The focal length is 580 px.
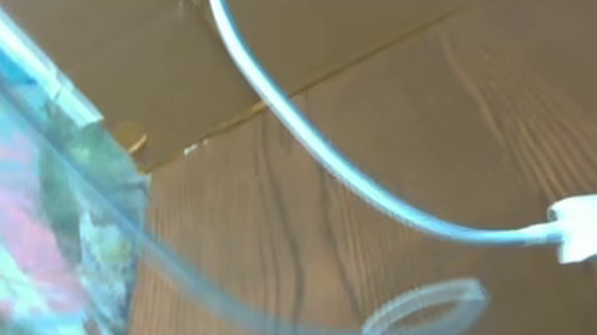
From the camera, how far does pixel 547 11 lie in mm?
673

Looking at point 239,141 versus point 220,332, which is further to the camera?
point 239,141

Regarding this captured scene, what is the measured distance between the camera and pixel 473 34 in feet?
2.362

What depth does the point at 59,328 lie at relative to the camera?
3.595 ft

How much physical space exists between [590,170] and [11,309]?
38.78 inches

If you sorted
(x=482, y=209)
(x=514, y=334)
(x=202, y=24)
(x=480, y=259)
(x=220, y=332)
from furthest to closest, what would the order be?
(x=202, y=24), (x=220, y=332), (x=482, y=209), (x=480, y=259), (x=514, y=334)

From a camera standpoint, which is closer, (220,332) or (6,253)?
(220,332)

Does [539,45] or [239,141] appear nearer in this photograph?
[539,45]

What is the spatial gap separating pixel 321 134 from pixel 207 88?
0.196 m

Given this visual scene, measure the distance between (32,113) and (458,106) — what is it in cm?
58.0

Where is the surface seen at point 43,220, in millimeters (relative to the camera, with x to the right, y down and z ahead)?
(-398, 85, 953)

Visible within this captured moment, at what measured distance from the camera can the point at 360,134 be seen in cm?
68.8

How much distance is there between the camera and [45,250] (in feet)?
3.240

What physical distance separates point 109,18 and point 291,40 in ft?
0.752

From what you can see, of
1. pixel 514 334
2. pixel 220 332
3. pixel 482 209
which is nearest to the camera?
pixel 514 334

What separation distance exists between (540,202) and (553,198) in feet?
0.035

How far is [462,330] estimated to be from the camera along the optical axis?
0.431 m

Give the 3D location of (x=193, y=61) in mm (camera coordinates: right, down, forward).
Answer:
(-137, -141, 808)

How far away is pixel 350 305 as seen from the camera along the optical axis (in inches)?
19.97

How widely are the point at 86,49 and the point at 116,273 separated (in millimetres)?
415

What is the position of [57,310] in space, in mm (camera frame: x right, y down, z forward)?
(-428, 260, 1072)

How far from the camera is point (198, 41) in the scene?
0.792 m

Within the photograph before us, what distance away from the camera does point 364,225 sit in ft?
1.877
